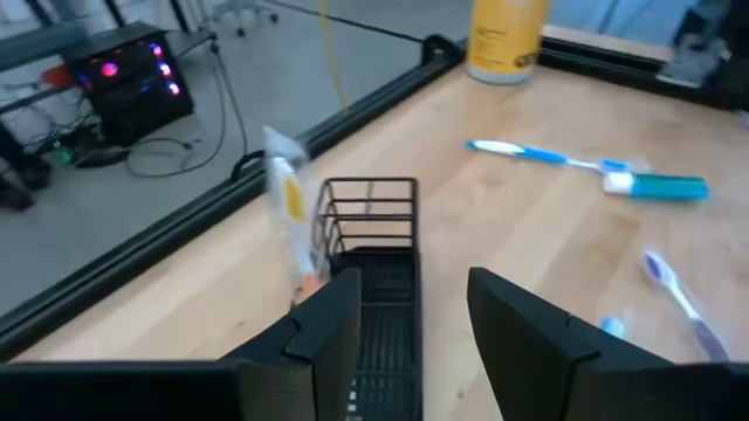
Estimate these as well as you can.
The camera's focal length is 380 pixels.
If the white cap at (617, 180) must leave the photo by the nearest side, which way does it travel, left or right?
Right.

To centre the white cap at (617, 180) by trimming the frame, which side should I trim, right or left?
Left.

